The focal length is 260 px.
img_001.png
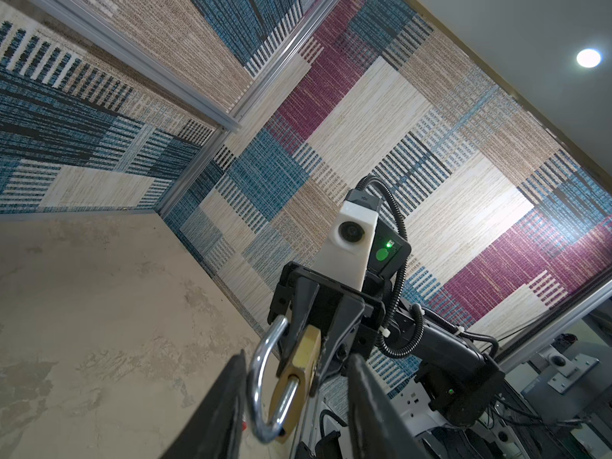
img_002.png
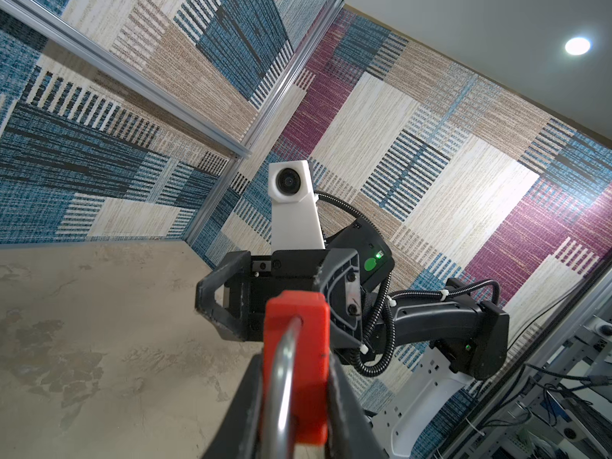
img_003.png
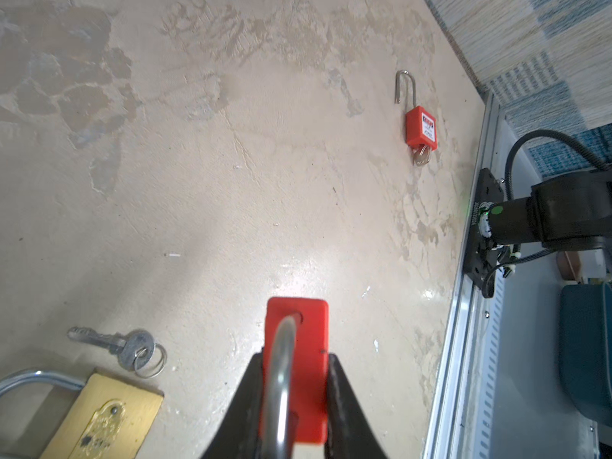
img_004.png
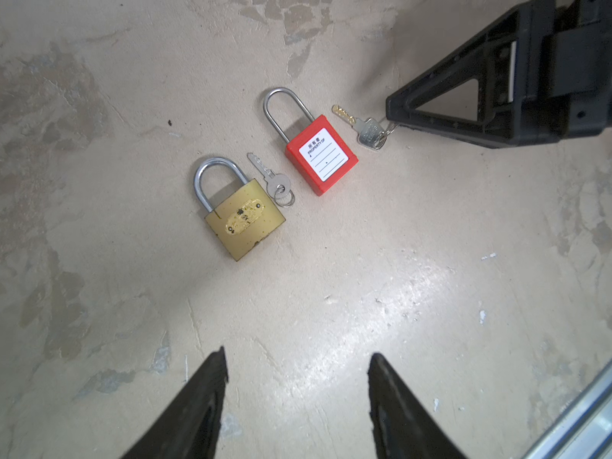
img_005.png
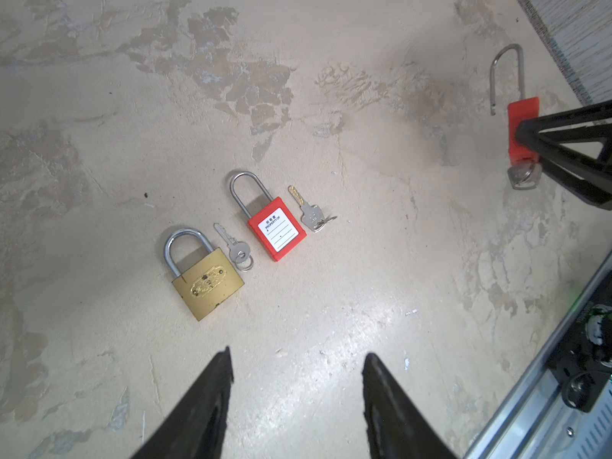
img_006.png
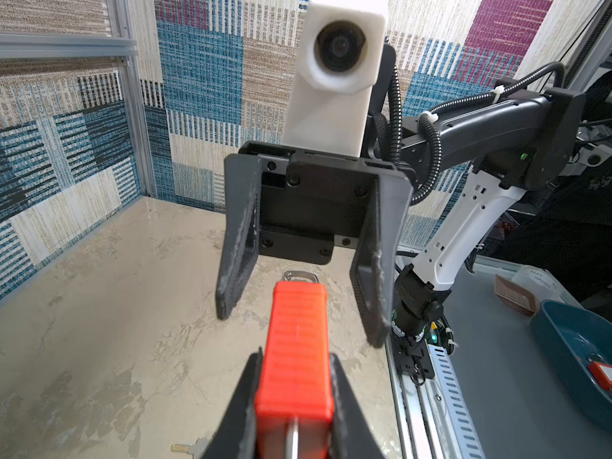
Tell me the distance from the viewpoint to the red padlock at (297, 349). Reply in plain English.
From the lens, the red padlock at (297, 349) is about 7.9 cm away.

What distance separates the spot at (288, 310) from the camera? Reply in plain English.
The depth at the spot at (288, 310) is 9.0 cm.

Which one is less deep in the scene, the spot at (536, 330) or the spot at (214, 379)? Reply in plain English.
Measured from the camera, the closer of the spot at (536, 330) and the spot at (214, 379) is the spot at (214, 379).

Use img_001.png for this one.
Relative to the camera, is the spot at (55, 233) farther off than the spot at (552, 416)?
no

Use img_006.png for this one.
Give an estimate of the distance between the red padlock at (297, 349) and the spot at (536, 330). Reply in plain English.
The segment joining the red padlock at (297, 349) and the spot at (536, 330) has a length of 77.8 cm.

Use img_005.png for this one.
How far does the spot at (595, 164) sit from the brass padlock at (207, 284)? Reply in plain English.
The brass padlock at (207, 284) and the spot at (595, 164) are 30.9 cm apart.

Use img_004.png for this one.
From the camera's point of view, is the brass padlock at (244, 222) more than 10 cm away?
yes

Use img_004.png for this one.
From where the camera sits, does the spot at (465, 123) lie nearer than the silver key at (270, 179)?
yes

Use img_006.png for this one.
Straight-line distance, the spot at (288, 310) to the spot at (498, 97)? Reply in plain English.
Going straight from the spot at (288, 310) to the spot at (498, 97) covers 38.1 cm.

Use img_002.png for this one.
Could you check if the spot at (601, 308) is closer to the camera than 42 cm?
no

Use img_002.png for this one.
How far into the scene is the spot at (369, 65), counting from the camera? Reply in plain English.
The estimated depth of the spot at (369, 65) from the camera is 80.5 cm.

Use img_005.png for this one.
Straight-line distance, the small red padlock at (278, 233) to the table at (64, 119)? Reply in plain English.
The actual distance between the small red padlock at (278, 233) and the table at (64, 119) is close to 21.3 cm.

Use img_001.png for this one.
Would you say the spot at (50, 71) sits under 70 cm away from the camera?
yes

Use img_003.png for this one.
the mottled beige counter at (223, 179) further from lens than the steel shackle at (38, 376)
yes

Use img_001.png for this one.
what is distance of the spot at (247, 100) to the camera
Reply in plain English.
The spot at (247, 100) sits 77.5 cm from the camera.

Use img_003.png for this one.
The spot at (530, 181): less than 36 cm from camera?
no

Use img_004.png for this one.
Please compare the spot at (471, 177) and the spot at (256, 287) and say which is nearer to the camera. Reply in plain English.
Comparing the spot at (471, 177) and the spot at (256, 287), the smaller distance from the camera belongs to the spot at (256, 287).

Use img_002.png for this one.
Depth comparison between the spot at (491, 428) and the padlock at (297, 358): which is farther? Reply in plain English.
When the spot at (491, 428) and the padlock at (297, 358) are compared by camera distance, the farther is the spot at (491, 428).

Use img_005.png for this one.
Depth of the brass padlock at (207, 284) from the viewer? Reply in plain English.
The z-distance from the camera to the brass padlock at (207, 284) is 21.9 cm.

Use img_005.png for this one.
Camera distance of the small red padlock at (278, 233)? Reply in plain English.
The camera is separated from the small red padlock at (278, 233) by 24.0 cm.

